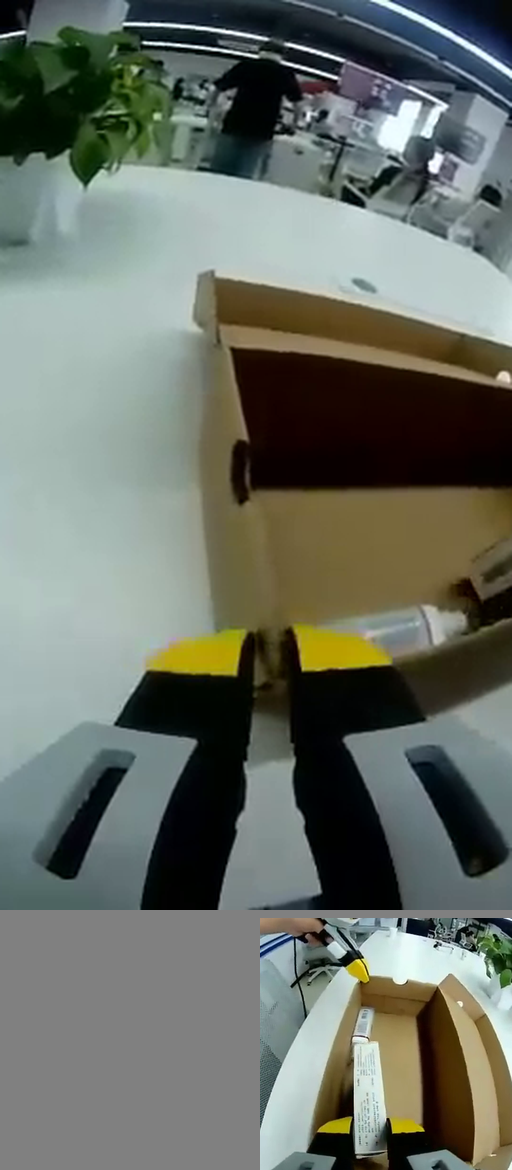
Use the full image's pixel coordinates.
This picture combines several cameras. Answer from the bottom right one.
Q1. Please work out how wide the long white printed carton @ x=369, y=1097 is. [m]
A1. Close to 0.026m.

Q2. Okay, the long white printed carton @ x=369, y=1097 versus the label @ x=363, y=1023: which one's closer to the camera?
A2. The long white printed carton is in front.

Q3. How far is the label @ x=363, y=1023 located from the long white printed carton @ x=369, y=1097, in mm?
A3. Approximately 161mm.

